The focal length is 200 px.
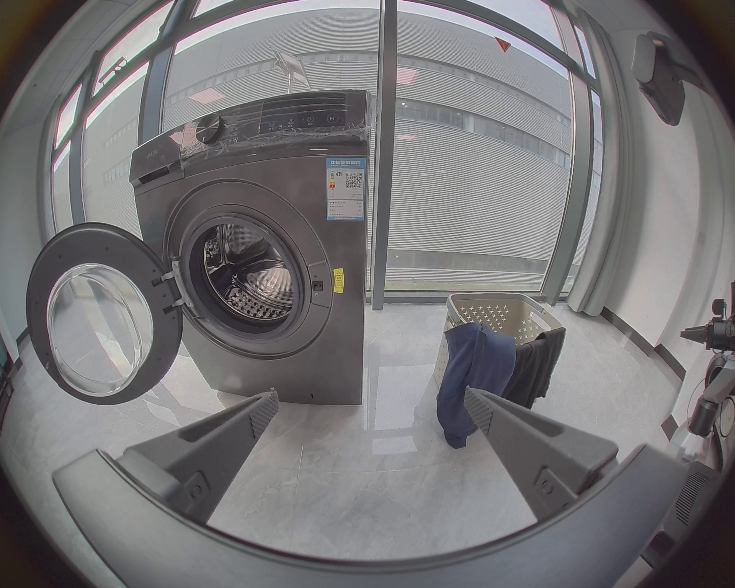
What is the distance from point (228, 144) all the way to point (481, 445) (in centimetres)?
101.8

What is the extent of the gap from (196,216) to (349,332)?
0.449 meters

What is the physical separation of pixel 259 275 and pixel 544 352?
3.285 ft

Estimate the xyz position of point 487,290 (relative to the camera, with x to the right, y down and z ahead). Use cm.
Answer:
(92.2, -2.4, 137.4)

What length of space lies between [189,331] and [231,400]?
0.316 metres

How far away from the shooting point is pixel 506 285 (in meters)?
1.384

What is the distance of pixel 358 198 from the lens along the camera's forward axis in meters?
0.334

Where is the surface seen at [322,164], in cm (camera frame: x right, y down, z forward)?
(-7.6, -22.3, 30.2)

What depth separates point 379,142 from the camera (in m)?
0.791

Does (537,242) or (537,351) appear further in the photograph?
(537,242)

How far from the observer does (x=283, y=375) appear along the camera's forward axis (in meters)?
0.551

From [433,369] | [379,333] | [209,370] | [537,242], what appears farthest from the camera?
[537,242]

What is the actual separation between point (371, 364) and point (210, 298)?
2.157ft

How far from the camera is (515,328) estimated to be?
2.290 ft

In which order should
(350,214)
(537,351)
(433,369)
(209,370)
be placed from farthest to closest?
(433,369) > (209,370) > (537,351) > (350,214)

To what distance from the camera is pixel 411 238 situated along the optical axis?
118.7 centimetres

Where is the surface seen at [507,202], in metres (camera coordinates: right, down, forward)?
(0.938, -0.608, 1.079)

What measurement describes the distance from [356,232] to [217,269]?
60.3 cm

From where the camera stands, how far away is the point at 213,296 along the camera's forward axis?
1.597 ft

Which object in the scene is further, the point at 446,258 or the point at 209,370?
the point at 446,258

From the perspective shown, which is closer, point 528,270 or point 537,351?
point 537,351

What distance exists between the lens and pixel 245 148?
0.272m

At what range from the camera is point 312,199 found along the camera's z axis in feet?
1.085
